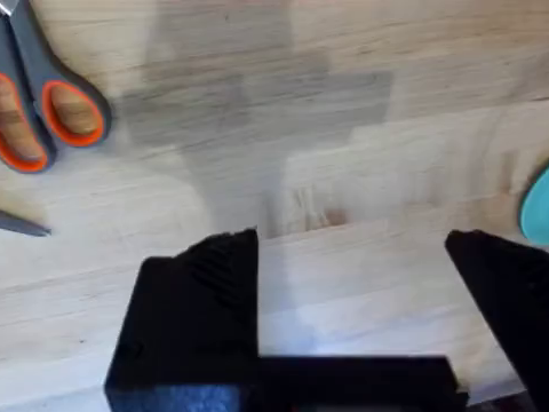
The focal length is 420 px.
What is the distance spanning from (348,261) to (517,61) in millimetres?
215

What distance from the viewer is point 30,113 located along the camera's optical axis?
0.839 ft

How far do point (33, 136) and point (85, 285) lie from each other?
0.444ft

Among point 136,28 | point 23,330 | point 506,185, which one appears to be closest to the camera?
point 136,28

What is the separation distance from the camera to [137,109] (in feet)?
0.918

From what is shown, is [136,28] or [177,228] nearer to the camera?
[136,28]

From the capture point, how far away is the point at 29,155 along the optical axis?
275 mm

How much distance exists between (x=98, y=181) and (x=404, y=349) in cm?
38.9

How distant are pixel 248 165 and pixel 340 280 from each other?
161mm

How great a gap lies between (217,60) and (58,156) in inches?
5.02

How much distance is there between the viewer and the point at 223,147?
0.309 meters

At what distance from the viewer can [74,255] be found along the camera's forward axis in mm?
324

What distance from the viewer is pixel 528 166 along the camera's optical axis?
39.4 centimetres

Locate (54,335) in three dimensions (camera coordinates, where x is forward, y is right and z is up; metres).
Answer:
(0.359, -0.194, -0.114)

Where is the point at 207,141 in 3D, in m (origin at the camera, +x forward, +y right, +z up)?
(0.304, -0.049, 0.047)

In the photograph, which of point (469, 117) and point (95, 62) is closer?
point (95, 62)

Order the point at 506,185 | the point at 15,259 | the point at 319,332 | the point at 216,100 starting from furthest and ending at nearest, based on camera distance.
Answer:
the point at 319,332 > the point at 506,185 > the point at 15,259 > the point at 216,100

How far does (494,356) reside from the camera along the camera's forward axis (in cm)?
54.9

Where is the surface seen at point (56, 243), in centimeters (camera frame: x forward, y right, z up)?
(31.4, -16.8, -2.9)

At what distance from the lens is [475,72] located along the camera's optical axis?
33.0cm

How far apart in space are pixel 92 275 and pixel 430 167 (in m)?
0.300

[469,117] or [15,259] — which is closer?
[15,259]

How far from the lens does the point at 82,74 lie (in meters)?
0.261
